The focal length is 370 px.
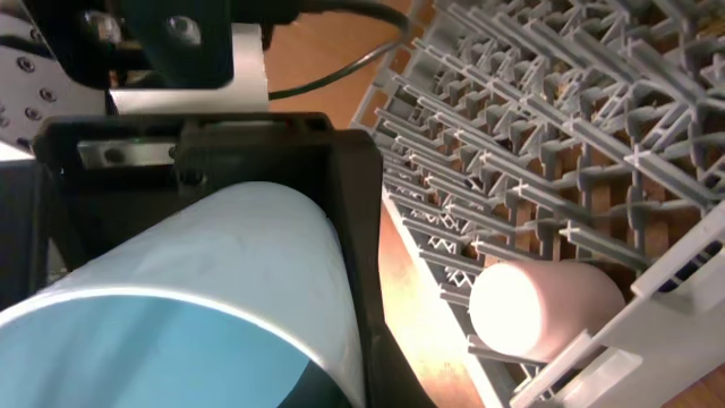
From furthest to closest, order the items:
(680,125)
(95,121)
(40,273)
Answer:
1. (680,125)
2. (95,121)
3. (40,273)

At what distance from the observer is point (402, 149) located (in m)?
0.574

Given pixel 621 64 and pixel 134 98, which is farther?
pixel 621 64

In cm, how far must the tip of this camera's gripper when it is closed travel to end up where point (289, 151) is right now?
6.7

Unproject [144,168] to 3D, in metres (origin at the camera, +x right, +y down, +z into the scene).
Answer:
(-0.076, -0.012, 0.129)

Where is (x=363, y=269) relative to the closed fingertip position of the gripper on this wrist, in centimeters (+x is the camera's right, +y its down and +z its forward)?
(0.1, -1.5, 1.4)

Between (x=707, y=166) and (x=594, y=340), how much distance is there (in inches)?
6.01

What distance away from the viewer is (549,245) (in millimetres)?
324

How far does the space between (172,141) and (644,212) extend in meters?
0.300

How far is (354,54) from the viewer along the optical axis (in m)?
0.767

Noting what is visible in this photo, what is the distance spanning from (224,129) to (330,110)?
0.716 metres

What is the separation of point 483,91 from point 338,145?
392 millimetres

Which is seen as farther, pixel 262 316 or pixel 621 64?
pixel 621 64

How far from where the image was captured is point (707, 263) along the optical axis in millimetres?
182

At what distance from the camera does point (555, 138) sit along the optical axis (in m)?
0.350

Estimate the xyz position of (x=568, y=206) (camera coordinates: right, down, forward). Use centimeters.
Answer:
(17.1, 0.3, 29.9)

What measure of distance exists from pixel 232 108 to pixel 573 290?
222 mm

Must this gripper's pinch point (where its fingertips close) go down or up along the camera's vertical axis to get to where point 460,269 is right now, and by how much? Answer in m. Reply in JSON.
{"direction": "down", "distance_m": 0.036}

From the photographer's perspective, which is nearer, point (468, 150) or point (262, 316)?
point (262, 316)

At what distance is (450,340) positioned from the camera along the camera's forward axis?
40.9 cm

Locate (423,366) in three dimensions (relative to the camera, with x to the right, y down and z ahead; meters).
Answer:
(0.076, 0.194, 0.434)

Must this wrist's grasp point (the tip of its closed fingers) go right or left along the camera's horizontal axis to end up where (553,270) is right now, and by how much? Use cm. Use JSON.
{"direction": "right", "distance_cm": 12.6}

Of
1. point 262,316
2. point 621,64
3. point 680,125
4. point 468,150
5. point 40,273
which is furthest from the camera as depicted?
point 468,150

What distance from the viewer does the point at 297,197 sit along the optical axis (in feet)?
0.411

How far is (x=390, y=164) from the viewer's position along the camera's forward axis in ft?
1.813

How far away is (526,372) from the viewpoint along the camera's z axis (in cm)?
30.2

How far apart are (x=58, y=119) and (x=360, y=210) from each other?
0.104 m
